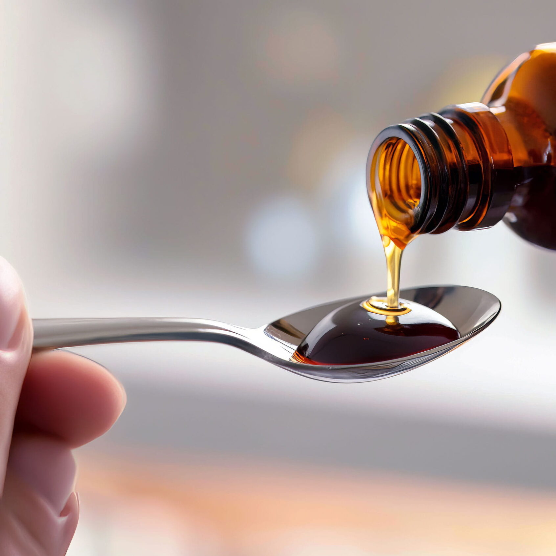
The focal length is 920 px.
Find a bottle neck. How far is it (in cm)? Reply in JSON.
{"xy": [444, 170], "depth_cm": 18.1}
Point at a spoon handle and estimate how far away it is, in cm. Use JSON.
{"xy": [131, 332], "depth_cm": 17.7}
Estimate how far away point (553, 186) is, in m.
0.19
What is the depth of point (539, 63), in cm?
19.3
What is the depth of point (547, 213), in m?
0.19
